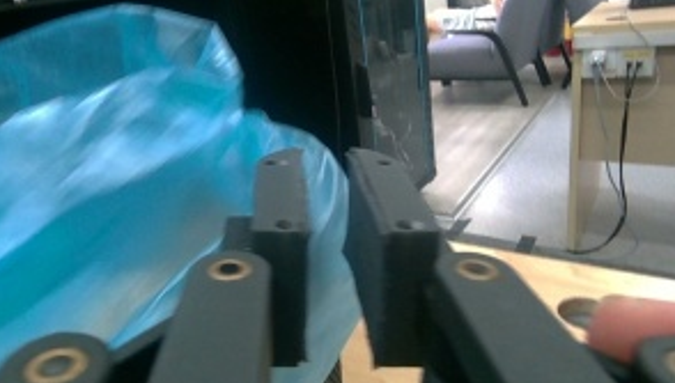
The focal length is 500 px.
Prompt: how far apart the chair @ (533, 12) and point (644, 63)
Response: 217 cm

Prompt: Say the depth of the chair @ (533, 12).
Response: 336 cm

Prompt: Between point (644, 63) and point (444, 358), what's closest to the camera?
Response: Point (444, 358)

